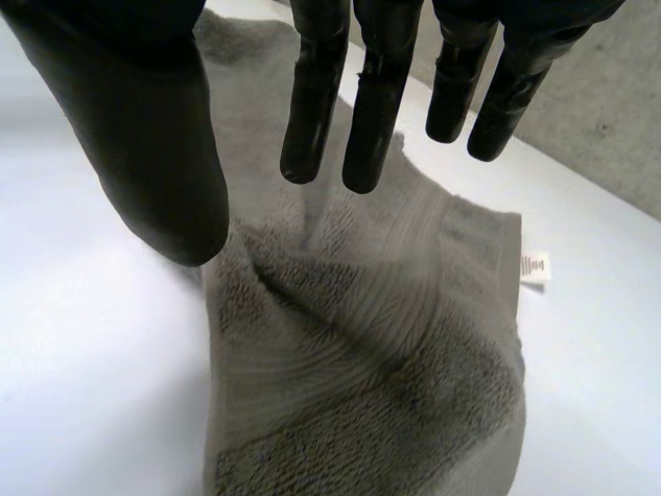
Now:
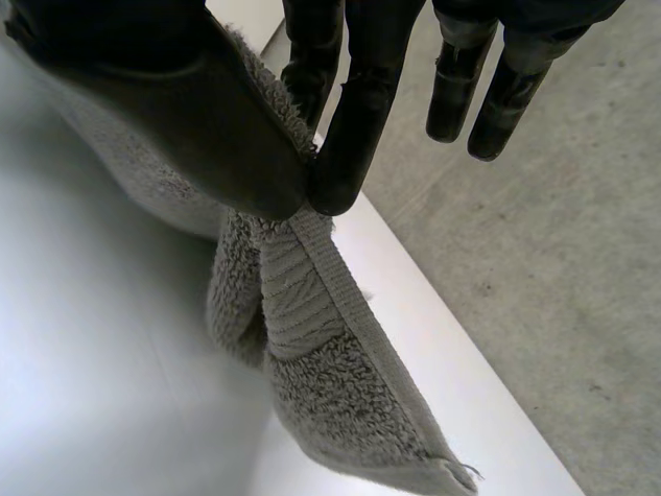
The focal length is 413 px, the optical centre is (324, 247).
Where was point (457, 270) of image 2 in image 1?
[563, 124]
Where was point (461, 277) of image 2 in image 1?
[568, 129]
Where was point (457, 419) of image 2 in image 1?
[627, 255]
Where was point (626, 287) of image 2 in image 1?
out of view
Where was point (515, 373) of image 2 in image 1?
out of view
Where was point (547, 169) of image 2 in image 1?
out of view
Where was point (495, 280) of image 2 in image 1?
[610, 117]
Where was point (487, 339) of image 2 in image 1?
[618, 180]
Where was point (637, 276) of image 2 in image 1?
out of view
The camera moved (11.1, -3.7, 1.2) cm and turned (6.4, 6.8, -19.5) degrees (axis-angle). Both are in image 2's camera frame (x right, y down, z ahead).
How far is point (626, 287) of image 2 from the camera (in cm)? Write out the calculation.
Same point in image 1: out of view, so can't triangulate
Depth by eye: about 56.6 cm
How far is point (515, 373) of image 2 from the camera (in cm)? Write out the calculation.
Same point in image 1: out of view, so can't triangulate
Depth by eye: about 64.9 cm
